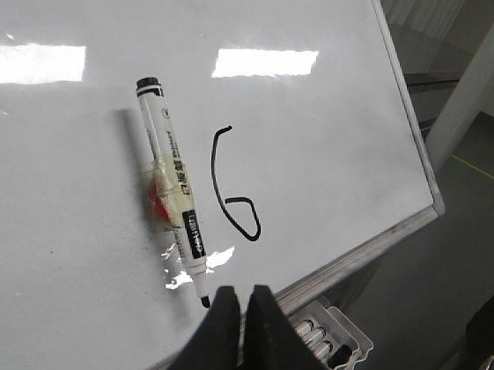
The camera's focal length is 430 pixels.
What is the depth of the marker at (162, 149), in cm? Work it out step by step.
Real span ≈ 11.9 cm
Endpoints: (146, 77), (192, 278)
Span in pixels = sqrt((192 - 146)^2 + (278 - 77)^2) = 206 px
Depth = focal length * real span / span in pixels = 430 * 11.9 / 206 = 24.8 cm
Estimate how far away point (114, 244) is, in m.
0.24
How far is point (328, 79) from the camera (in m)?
0.44
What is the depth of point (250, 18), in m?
0.37
